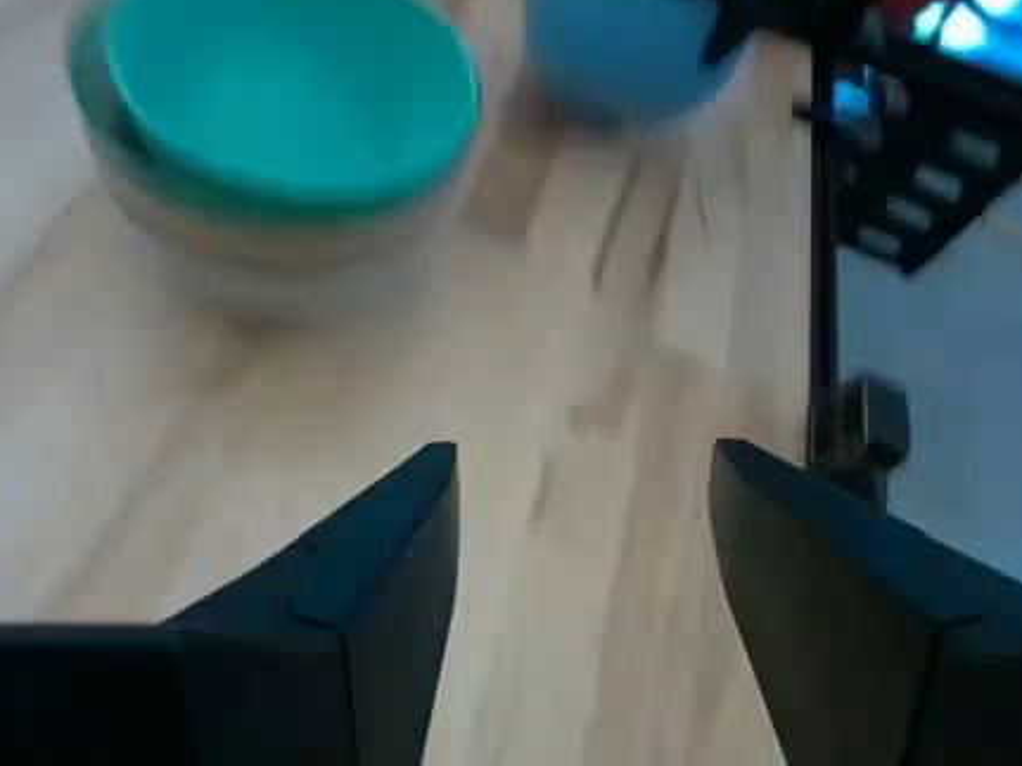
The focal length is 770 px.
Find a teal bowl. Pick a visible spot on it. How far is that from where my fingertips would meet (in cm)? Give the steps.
Where the fingertips would meet: at (566, 481), depth ~ 11.0 cm
Teal bowl: at (295, 77), depth ~ 35.3 cm
Forward = object depth - fingertip depth = 35.3 - 11.0 = 24.3 cm
Right of the fingertips ~ -10.3 cm
Down from the fingertips ~ -14.4 cm
Total distance = sqrt(forward**2 + right**2 + down**2) = sqrt(24.3**2 + (-10.3)**2 + (-14.4)**2) = 30.1 cm
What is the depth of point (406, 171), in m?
0.31
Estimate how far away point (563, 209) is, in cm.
49.1
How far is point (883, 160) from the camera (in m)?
0.70
